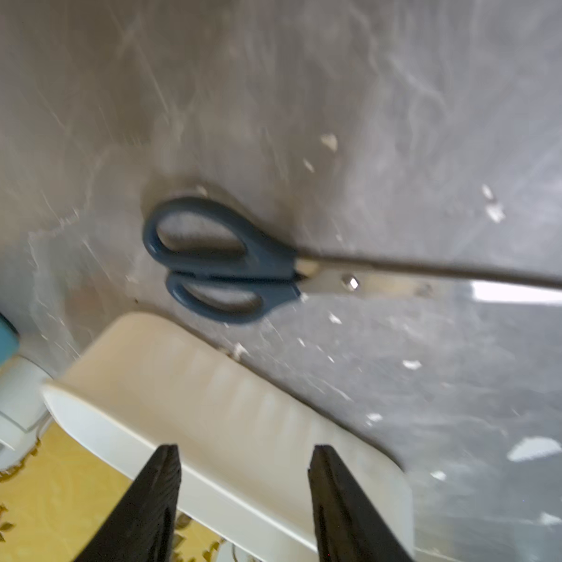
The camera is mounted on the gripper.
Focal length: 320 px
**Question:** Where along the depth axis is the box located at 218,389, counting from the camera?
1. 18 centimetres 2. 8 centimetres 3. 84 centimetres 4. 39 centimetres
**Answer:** 1. 18 centimetres

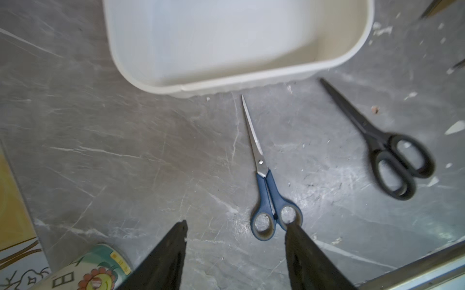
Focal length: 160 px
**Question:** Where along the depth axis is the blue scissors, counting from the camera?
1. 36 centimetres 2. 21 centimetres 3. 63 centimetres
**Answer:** 2. 21 centimetres

